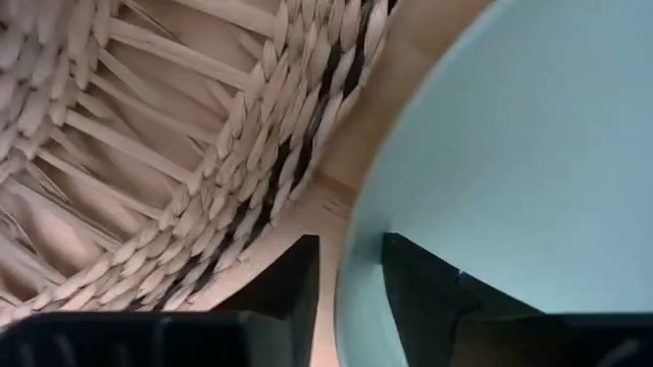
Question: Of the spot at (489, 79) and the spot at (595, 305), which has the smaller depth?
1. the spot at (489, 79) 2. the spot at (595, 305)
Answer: 1

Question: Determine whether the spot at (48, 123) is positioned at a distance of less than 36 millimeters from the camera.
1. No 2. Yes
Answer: 1

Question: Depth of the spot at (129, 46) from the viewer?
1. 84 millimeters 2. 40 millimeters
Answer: 1

